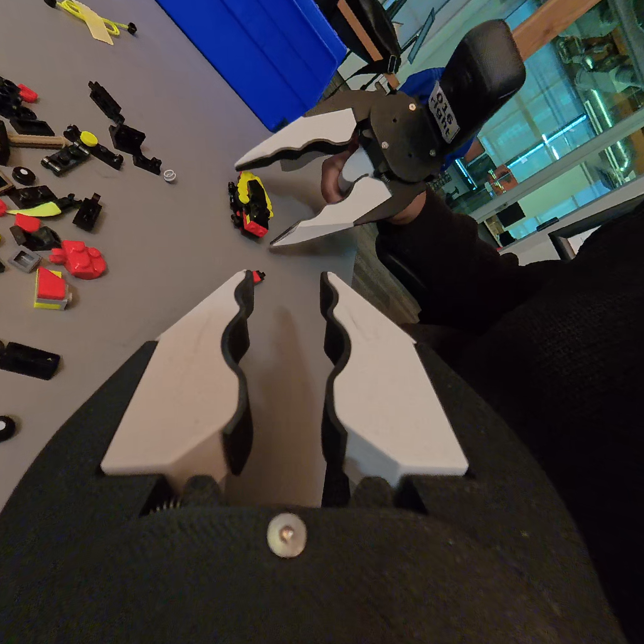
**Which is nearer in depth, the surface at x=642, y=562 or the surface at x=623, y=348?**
Between the surface at x=642, y=562 and the surface at x=623, y=348, the one more in the foreground is the surface at x=642, y=562.

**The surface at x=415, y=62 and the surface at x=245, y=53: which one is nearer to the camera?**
Between the surface at x=415, y=62 and the surface at x=245, y=53, the one more in the foreground is the surface at x=245, y=53.

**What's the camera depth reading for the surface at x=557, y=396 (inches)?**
The camera is separated from the surface at x=557, y=396 by 8.7 inches.

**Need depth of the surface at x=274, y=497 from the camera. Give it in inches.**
Relative to the camera, the surface at x=274, y=497 sits at a depth of 6.6 inches.

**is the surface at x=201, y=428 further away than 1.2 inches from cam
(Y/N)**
Y

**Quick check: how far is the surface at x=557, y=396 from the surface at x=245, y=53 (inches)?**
The estimated distance from the surface at x=245, y=53 to the surface at x=557, y=396 is 16.1 inches.

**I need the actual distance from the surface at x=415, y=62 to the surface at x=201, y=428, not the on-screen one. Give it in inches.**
A straight line from the surface at x=415, y=62 to the surface at x=201, y=428 would be 238.1 inches long.

